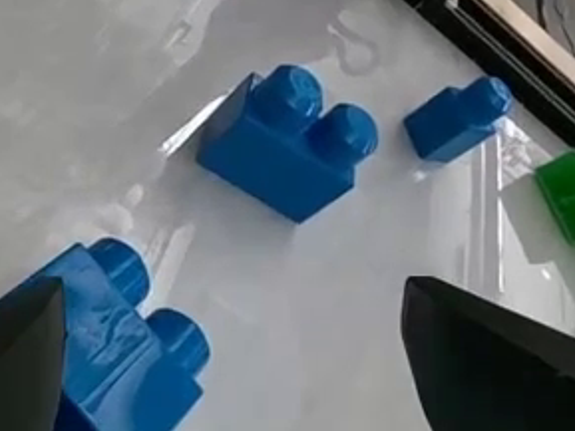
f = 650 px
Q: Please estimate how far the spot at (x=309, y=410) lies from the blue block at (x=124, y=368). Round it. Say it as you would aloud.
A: Eleven centimetres.
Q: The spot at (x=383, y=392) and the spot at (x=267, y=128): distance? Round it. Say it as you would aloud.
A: Thirteen centimetres.
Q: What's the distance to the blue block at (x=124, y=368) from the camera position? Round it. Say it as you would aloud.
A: Nineteen centimetres.
